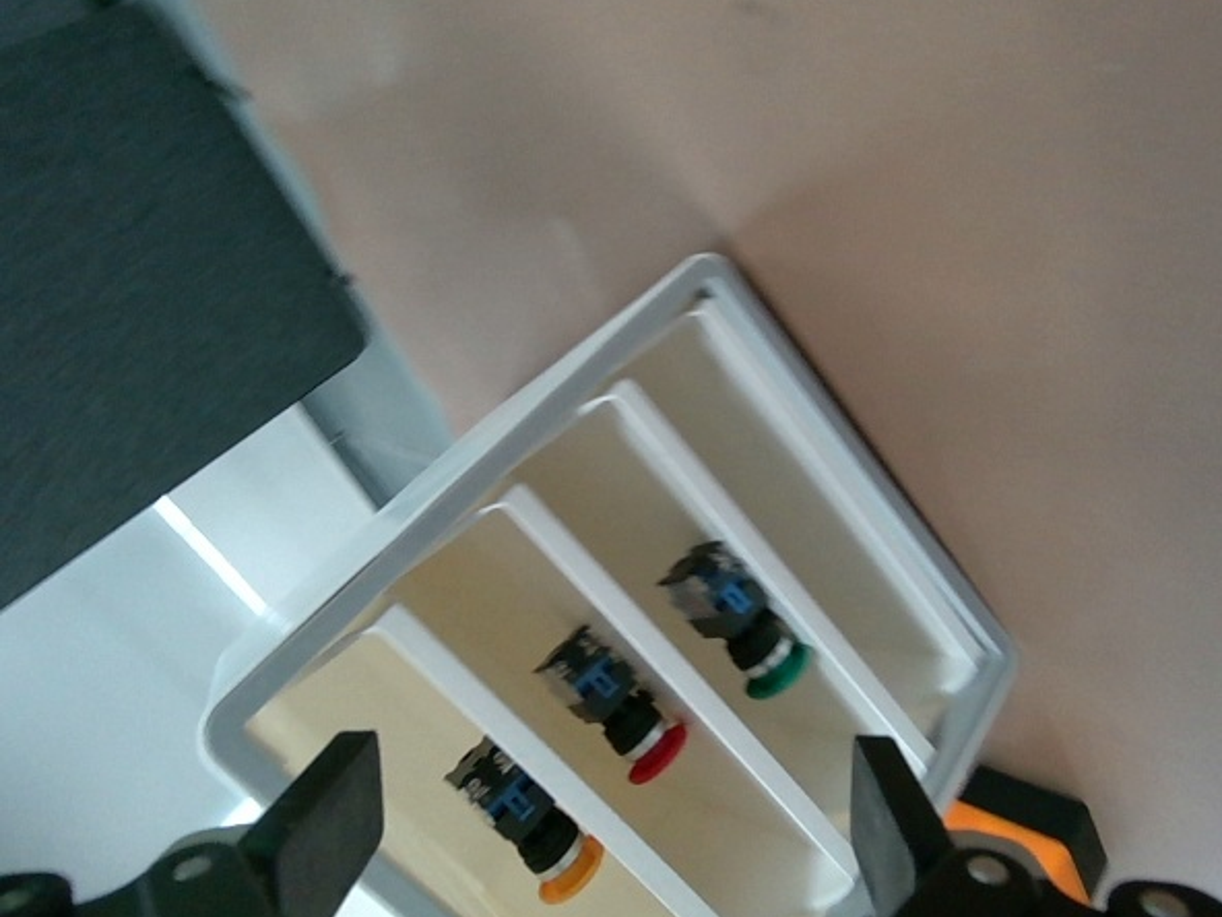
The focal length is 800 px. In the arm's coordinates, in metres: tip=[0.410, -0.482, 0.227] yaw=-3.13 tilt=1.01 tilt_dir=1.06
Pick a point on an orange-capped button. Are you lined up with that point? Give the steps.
Orange-capped button: pixel (527, 814)
Going straight down, the gripper lands at: (1054, 230)
Error right in the image ≈ -0.072 m
Error up in the image ≈ -0.208 m
Image right, in the arm's axes = (cos(yaw), sin(yaw)) = (cos(-3.13), sin(-3.13)) = (-1.000, -0.012)
Image up, in the arm's axes = (-sin(yaw), cos(yaw)) = (0.012, -1.000)
Move = error right × image right + error up × image up = -0.072 × (-1.000, -0.012) + (-0.208) × (0.012, -1.000) = (0.070, 0.209) m
Target = tip + move = (0.410, -0.482) + (0.070, 0.209) = (0.480, -0.273) m
Distance to move = √(0.070² + 0.209²) = 0.220 m
Lined up (within 0.02 m)? 0.220 ≥ 0.02, so no
